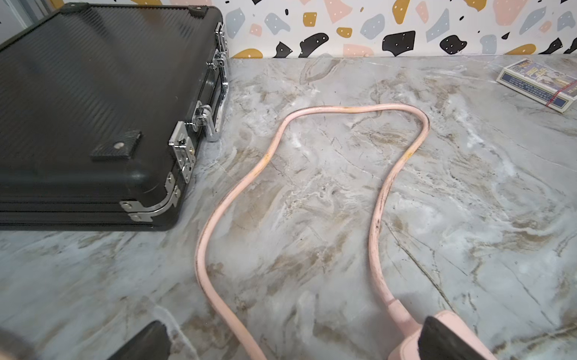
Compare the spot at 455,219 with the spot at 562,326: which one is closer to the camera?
The spot at 562,326.
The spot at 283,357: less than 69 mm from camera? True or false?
False.
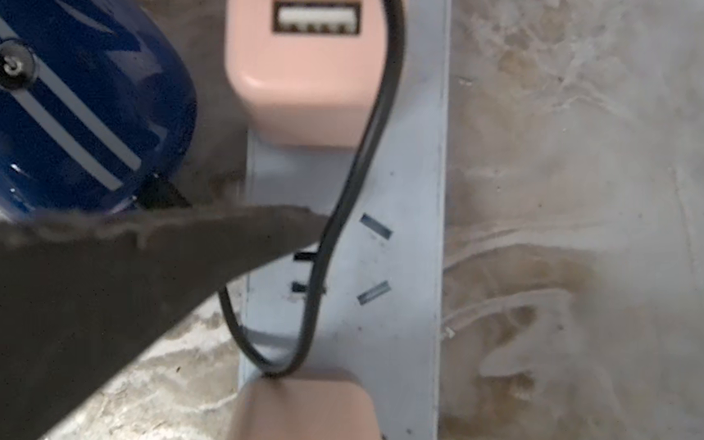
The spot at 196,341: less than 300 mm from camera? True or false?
True.
